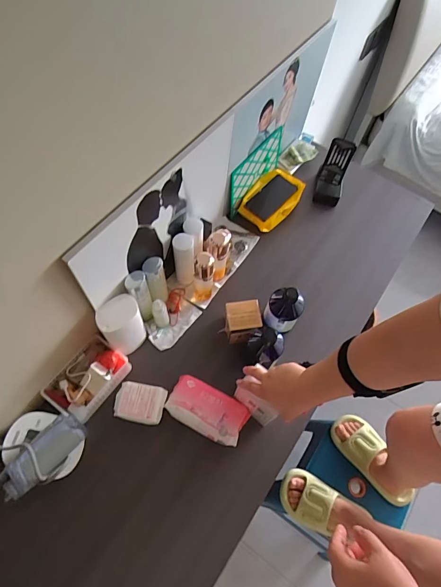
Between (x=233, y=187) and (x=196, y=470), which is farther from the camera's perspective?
(x=233, y=187)

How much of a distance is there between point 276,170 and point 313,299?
0.387 m

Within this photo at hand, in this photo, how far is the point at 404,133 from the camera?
1674mm

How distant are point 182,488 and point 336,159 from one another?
917 mm

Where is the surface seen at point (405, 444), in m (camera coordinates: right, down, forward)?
(0.314, 0.257, 0.618)

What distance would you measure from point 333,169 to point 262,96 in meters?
0.345

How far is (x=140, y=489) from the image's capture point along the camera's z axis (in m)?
0.744

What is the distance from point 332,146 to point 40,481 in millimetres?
1034

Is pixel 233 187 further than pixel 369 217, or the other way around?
pixel 369 217

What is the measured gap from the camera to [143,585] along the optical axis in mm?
672

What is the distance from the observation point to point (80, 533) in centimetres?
71.1

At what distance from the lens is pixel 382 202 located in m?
1.137

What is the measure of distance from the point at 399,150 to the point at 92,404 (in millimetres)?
1749

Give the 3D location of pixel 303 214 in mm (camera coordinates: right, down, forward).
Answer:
(245, -233, 1079)

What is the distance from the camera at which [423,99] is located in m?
1.718

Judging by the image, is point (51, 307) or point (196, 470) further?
point (196, 470)

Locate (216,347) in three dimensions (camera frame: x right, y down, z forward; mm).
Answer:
(-10, 129, 873)

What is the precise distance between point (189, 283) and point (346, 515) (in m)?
0.692

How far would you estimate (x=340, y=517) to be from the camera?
0.894 meters

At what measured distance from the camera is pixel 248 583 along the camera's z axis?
1.291 meters

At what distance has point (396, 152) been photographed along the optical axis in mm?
1747

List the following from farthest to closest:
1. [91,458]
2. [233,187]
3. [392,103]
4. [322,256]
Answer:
[392,103] > [322,256] > [233,187] > [91,458]

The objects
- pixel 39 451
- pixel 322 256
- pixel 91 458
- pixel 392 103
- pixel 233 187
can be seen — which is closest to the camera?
pixel 39 451
